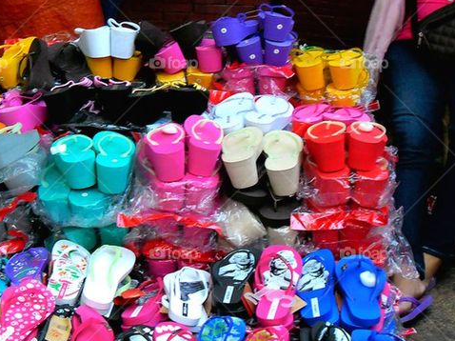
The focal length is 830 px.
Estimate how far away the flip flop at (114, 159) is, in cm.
295.3
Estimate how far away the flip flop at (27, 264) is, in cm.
297.1
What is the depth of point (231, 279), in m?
2.77
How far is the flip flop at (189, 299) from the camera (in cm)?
276.4
